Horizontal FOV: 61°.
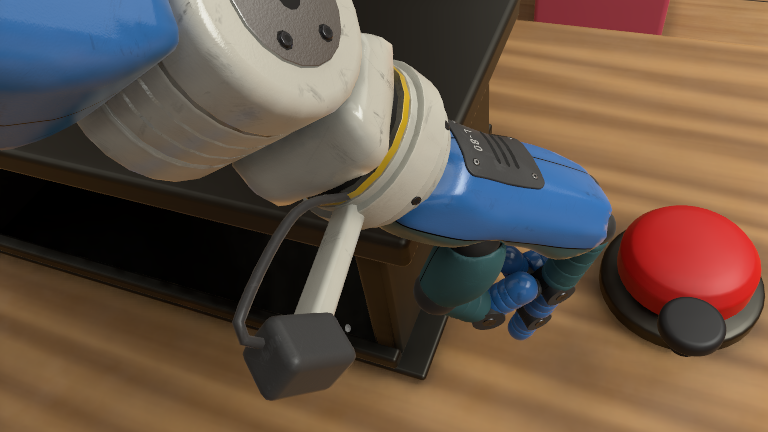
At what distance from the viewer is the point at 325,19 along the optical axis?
0.189 m

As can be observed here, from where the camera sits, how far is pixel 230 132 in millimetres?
181

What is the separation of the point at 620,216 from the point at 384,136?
370 millimetres

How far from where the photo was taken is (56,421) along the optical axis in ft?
1.513

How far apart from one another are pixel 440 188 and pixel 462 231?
0.020m

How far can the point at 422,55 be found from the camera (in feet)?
1.432

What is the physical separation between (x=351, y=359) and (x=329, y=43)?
3.58 inches

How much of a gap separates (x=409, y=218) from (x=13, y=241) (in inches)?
17.81

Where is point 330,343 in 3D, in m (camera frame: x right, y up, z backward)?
(-0.015, -0.036, -0.181)

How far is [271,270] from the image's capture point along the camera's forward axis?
51.7 centimetres

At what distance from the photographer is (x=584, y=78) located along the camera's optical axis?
639 mm

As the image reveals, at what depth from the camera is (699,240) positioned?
0.436 m

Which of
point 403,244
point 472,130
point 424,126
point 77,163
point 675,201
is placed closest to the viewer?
point 424,126

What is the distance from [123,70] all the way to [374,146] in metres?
0.081

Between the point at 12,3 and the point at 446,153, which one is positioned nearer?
the point at 12,3

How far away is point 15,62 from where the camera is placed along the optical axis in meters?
0.125

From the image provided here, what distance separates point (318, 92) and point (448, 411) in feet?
1.010

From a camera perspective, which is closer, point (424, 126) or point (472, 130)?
point (424, 126)

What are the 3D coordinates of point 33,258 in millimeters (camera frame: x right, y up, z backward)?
(-296, -36, -548)

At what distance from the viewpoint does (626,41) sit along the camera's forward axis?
2.196ft

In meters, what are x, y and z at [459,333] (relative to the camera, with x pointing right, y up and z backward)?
(0.055, -0.085, -0.470)

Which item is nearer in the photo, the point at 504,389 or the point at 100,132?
the point at 100,132

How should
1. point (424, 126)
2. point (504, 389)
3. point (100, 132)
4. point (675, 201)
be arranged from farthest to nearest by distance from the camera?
point (675, 201) → point (504, 389) → point (424, 126) → point (100, 132)
